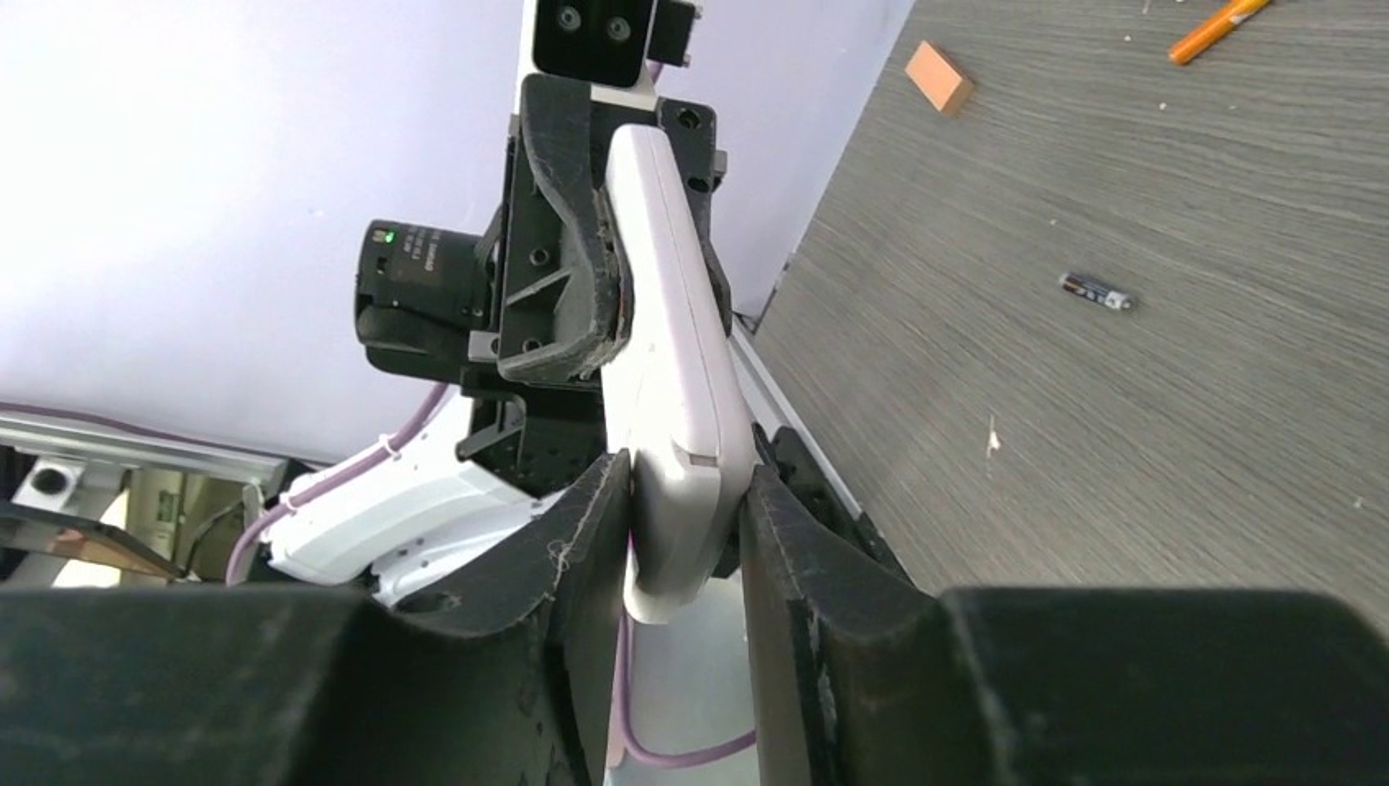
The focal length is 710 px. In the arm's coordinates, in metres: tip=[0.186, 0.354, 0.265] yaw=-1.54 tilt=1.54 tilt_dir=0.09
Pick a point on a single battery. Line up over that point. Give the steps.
Single battery: pixel (1096, 292)
Spot straight below the gripper: (1337, 641)
Error right in the picture ≈ -0.018 m
Error up in the picture ≈ 0.174 m
Picture right, in the arm's axes = (cos(yaw), sin(yaw)) = (cos(-1.54), sin(-1.54)) = (0.031, -1.000)
Picture up, in the arm's axes = (-sin(yaw), cos(yaw)) = (1.000, 0.031)
Move = error right * picture right + error up * picture up = -0.018 * (0.031, -1.000) + 0.174 * (1.000, 0.031) = (0.173, 0.023) m
Target = tip + move = (0.186, 0.354) + (0.173, 0.023) = (0.359, 0.377) m
Length of the move = sqrt(0.173^2 + 0.023^2) = 0.175 m
Lined up before moving (within 0.02 m)? 0.175 >= 0.02, so no
